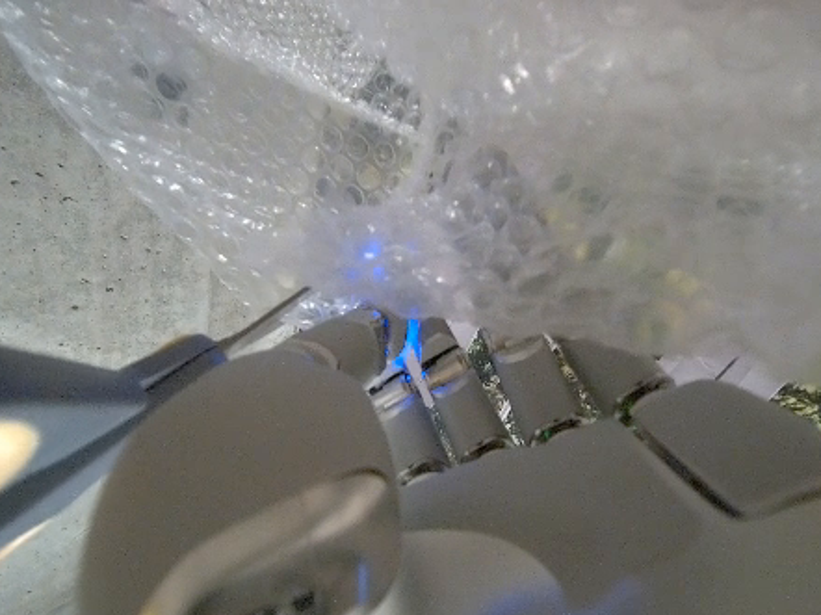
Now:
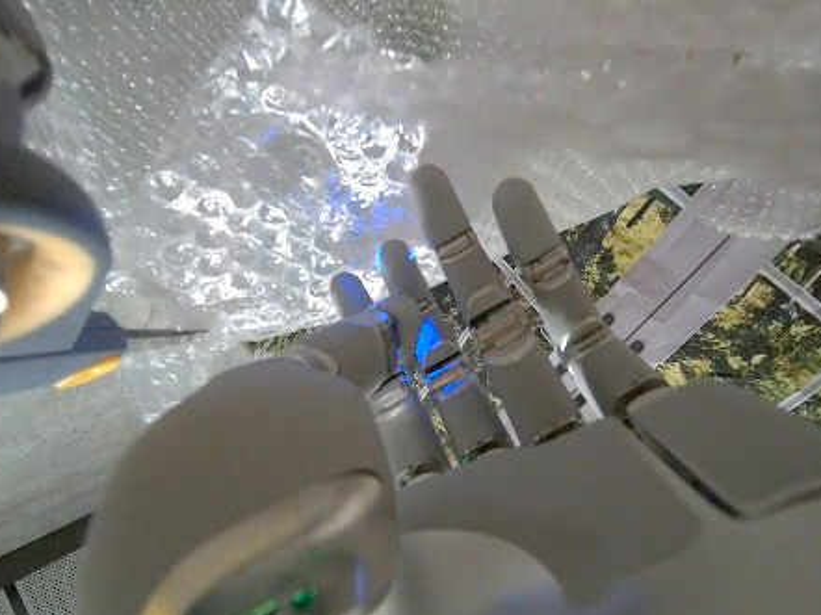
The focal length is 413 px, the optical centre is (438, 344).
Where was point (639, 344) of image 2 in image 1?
hidden
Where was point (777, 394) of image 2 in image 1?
out of view
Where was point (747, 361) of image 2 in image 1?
out of view
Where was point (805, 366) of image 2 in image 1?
out of view
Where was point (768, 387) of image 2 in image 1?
out of view
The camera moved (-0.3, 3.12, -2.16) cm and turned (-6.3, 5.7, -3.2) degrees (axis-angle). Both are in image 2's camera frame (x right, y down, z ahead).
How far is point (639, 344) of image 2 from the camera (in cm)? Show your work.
Same point in image 1: hidden, so can't triangulate
Estimated depth ≈ 52.1 cm
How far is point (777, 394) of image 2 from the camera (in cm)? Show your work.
Same point in image 1: out of view, so can't triangulate
Estimated depth ≈ 45.4 cm
